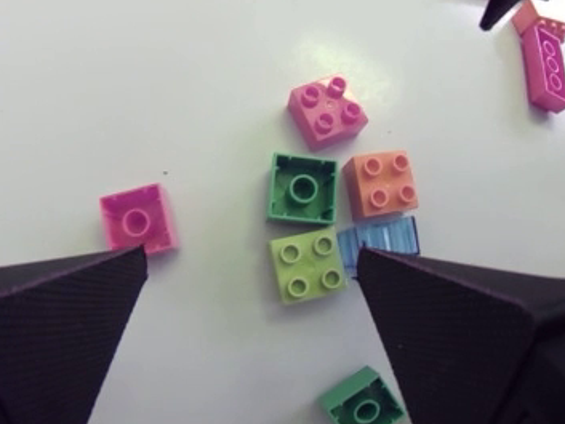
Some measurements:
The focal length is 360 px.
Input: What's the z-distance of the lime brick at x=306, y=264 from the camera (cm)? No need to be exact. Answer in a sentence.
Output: From the viewpoint of this photo, the lime brick at x=306, y=264 is 17 centimeters away.
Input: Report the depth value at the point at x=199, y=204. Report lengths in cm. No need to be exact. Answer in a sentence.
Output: The point at x=199, y=204 sits 18 centimeters from the camera.
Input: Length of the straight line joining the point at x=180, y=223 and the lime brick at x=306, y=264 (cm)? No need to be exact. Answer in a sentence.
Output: A string stretched from the point at x=180, y=223 to the lime brick at x=306, y=264 would measure 7 centimeters.
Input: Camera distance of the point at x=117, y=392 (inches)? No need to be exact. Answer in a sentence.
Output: Measured from the camera, the point at x=117, y=392 is 6 inches away.
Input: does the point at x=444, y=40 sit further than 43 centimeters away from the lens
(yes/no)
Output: no
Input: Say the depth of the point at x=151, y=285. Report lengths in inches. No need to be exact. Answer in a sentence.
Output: The point at x=151, y=285 has a depth from the camera of 7 inches.
